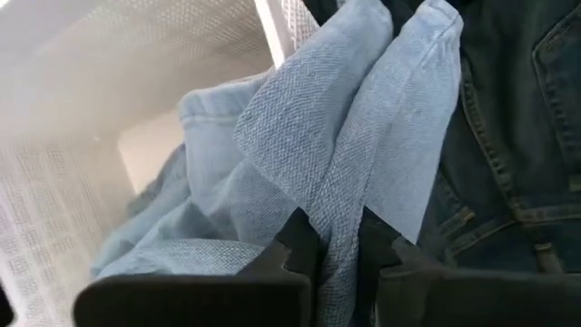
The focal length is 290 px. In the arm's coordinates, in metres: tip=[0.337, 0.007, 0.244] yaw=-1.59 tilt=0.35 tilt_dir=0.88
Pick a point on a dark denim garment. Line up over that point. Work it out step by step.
Dark denim garment: pixel (508, 136)
Spot straight below the gripper: (322, 215)
Offset right in the image ≈ 0.144 m
Offset up in the image ≈ 0.023 m
Image right, in the arm's axes = (cos(yaw), sin(yaw)) = (cos(-1.59), sin(-1.59)) = (-0.019, -1.000)
Image up, in the arm's axes = (-sin(yaw), cos(yaw)) = (1.000, -0.019)
Move = offset right × image right + offset up × image up = 0.144 × (-0.019, -1.000) + 0.023 × (1.000, -0.019) = (0.020, -0.144) m
New position = tip + move = (0.337, 0.007) + (0.020, -0.144) = (0.357, -0.137) m
Length of the move = √(0.020² + (-0.144)²) = 0.145 m
Lined up already (within 0.02 m)? 0.145 ≥ 0.02, so no
